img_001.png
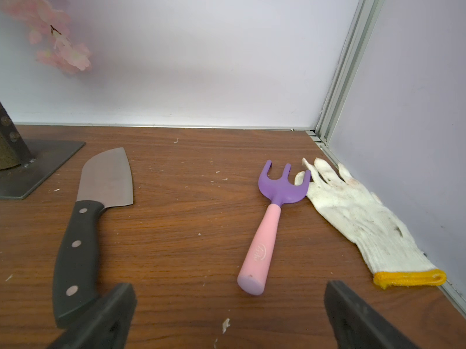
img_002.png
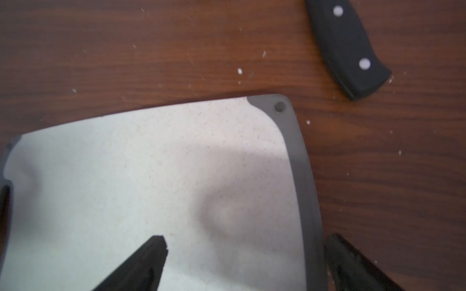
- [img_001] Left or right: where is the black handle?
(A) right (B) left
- B
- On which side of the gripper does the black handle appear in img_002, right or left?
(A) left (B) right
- B
